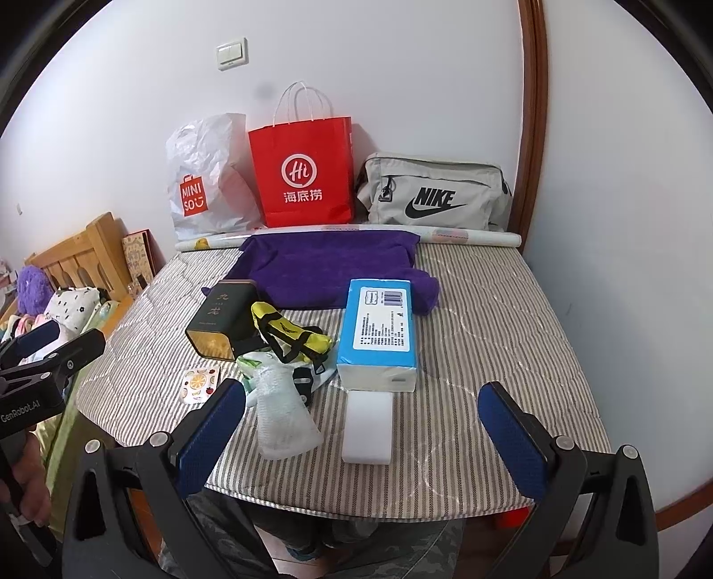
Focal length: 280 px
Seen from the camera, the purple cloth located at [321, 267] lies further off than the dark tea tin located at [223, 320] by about 7.5 inches.
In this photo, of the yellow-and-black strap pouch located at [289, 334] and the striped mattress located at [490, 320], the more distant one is the striped mattress.
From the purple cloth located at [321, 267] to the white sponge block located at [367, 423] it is 13.4 inches.
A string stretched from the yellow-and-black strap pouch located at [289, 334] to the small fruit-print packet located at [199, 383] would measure 6.6 inches.
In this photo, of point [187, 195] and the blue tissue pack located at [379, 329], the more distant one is point [187, 195].
